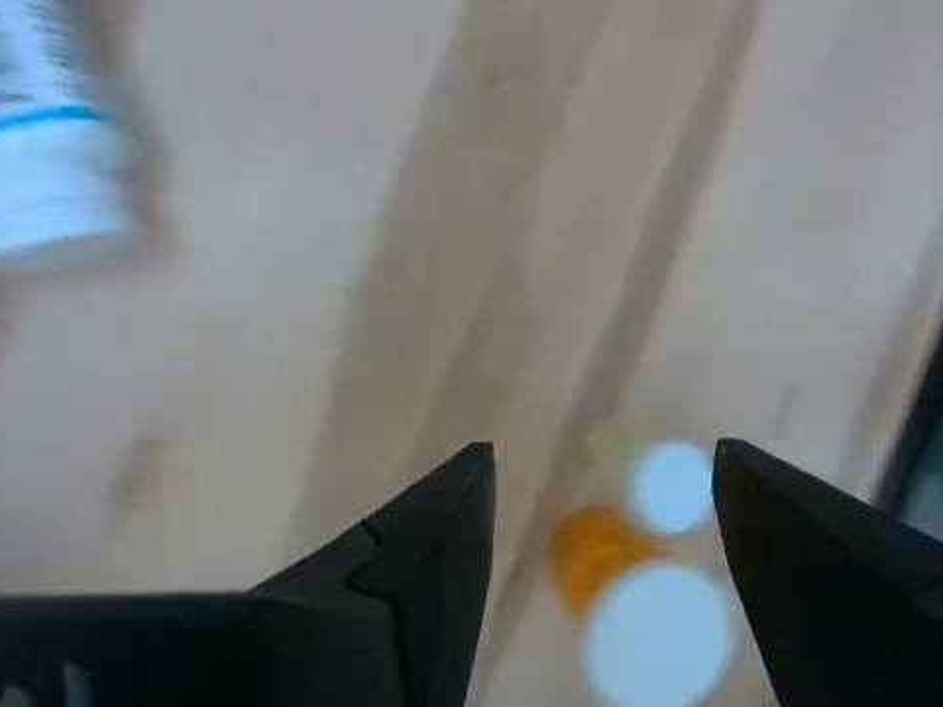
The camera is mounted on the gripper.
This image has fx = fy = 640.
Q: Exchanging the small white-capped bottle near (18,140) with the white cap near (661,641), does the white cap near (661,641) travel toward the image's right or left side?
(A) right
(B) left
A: B
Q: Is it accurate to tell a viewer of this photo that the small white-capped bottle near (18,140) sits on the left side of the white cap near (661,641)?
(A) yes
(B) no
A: A
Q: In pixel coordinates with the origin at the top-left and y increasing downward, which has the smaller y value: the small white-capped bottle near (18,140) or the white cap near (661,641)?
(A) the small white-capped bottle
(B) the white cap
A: A
